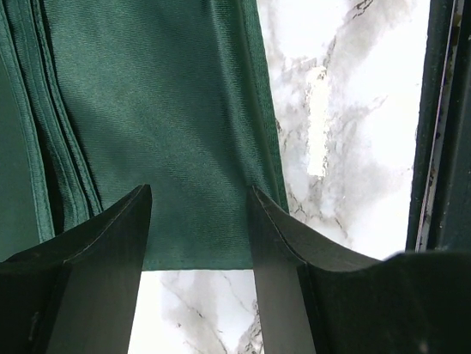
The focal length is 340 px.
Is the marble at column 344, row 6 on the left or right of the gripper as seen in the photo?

right

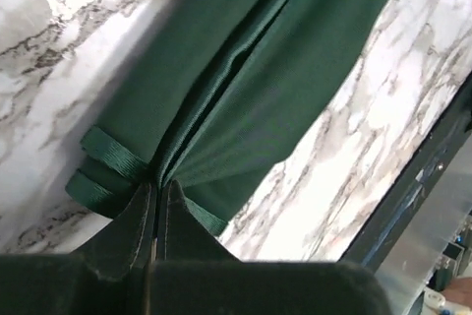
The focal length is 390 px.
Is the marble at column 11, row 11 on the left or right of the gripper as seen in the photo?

left

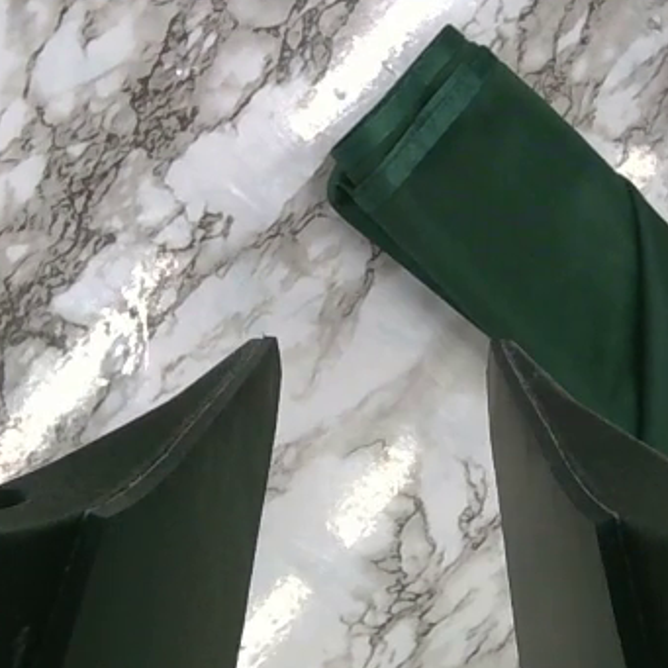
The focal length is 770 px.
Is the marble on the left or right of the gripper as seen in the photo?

left

